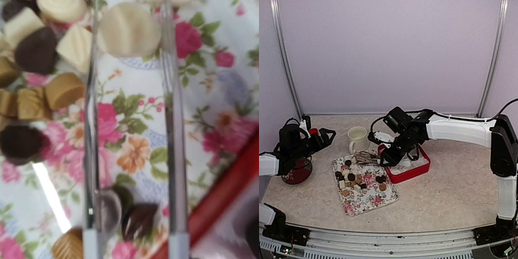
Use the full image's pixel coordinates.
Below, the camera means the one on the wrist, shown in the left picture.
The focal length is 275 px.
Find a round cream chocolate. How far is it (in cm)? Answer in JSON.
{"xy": [128, 28], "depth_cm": 13.6}
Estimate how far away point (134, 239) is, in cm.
17.1
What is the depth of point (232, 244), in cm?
16.7
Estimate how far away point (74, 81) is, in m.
0.172
